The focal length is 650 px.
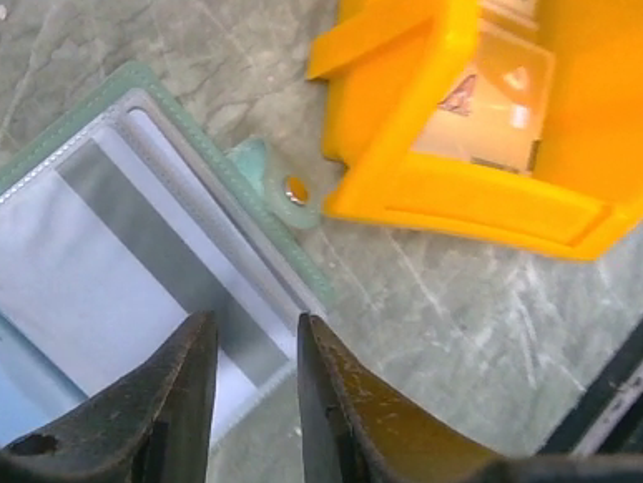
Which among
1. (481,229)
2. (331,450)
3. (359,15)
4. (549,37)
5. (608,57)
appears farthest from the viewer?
(549,37)

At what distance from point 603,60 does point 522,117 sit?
0.034 meters

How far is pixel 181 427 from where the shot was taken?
9.9 cm

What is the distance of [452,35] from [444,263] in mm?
116

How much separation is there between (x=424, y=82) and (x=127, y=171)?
81 millimetres

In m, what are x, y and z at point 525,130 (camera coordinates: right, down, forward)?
(0.079, -0.044, 0.263)

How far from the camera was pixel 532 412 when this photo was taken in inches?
11.22

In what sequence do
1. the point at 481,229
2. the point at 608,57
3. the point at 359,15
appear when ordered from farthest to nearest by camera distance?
the point at 608,57 > the point at 481,229 > the point at 359,15

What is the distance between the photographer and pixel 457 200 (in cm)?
21.5

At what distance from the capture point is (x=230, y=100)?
21.7 cm

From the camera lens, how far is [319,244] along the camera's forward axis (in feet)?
0.763

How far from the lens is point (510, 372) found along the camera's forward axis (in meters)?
0.279

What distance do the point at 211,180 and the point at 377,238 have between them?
0.080 meters

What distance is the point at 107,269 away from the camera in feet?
0.562

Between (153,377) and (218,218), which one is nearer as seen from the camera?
(153,377)

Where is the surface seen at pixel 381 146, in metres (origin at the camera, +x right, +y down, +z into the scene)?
(0.016, -0.027, 0.186)

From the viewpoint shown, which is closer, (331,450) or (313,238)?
(331,450)

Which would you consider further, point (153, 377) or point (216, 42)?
point (216, 42)

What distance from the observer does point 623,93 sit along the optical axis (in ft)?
0.804

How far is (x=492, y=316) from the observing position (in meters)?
0.275

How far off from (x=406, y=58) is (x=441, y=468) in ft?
0.458

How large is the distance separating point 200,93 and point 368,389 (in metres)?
0.138

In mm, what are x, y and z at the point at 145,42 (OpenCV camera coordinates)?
(-56, -63, 202)
